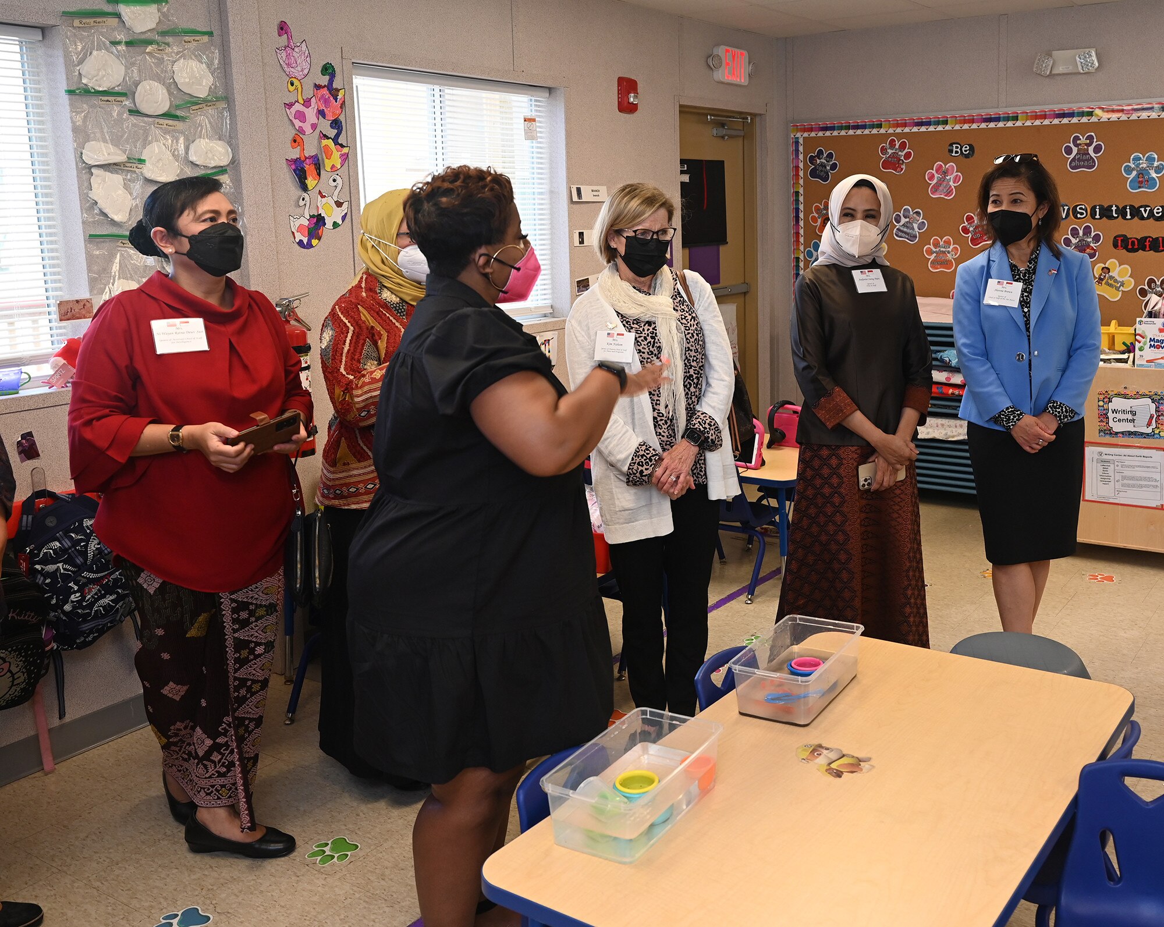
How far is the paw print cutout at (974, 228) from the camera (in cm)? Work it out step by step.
Edges: (963, 215), (986, 245)
Physical span ≈ 22.7 cm
Apparent span = √((986 − 963)² + (245 − 215)²) = 38 px
Focal length ≈ 1070 px
Distance = focal length × physical span / apparent span = 1070 × 22.7 / 38 = 639.2 cm
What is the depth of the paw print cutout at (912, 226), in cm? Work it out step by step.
Edges: (910, 206), (910, 243)
Physical span ≈ 22.5 cm
Apparent span = 243 − 206 = 37 px
Distance = focal length × physical span / apparent span = 1070 × 22.5 / 37 = 650.7 cm
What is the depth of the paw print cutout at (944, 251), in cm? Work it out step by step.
Edges: (923, 251), (960, 251)
Physical span ≈ 22.8 cm
Apparent span = 960 − 923 = 37 px
Distance = focal length × physical span / apparent span = 1070 × 22.8 / 37 = 659.4 cm
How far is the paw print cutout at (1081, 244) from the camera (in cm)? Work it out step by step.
Edges: (1062, 237), (1098, 255)
Physical span ≈ 23.0 cm
Apparent span = √((1098 − 1062)² + (255 − 237)²) = 40 px
Distance = focal length × physical span / apparent span = 1070 × 23.0 / 40 = 615.2 cm
